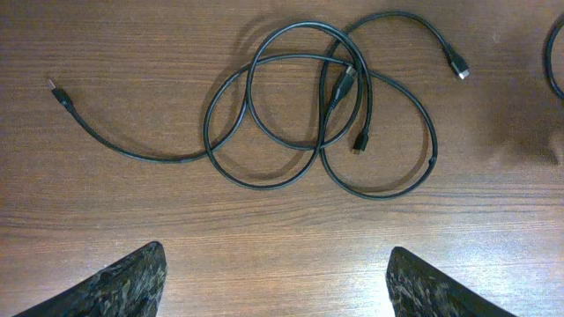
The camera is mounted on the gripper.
Distance of the spot at pixel (244,283) from the lens?
A: 192mm
B: 341mm
C: 606mm
D: 1078mm
B

How far is the spot at pixel (529,222) from me, looking through this camera?
A: 370mm
B: 186mm
C: 47mm
D: 93mm
A

What distance is the spot at pixel (393,136) from the camera at?
A: 570mm
B: 220mm
C: 354mm
D: 919mm
C

The spot at pixel (483,273) is how far from the camera?
A: 366mm
B: 186mm
A

dist the spot at pixel (326,221) to the spot at pixel (483,273)?
A: 111mm
B: 219mm
B

Does the spot at pixel (326,221) fall at a range of less than 200mm from the camera?
A: Yes
B: No
B

